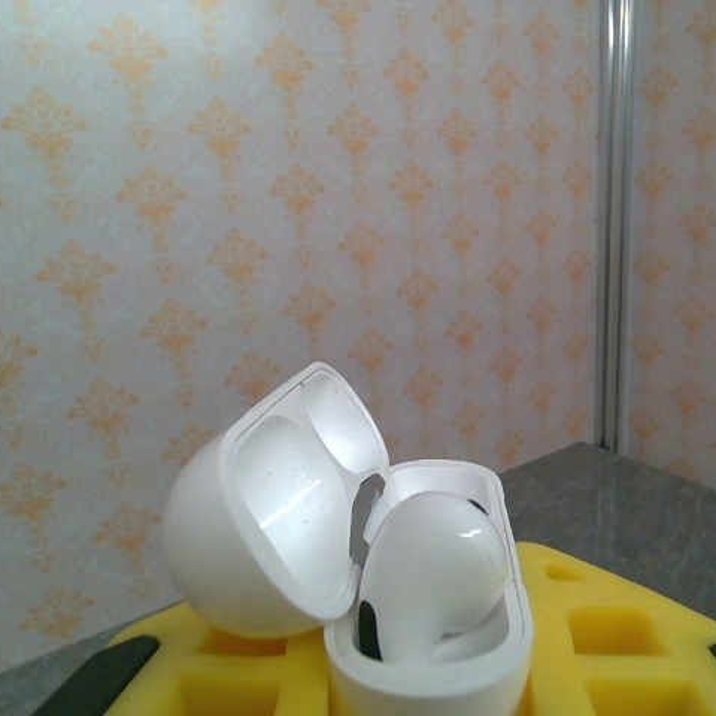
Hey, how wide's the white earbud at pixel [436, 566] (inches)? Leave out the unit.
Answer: 0.6
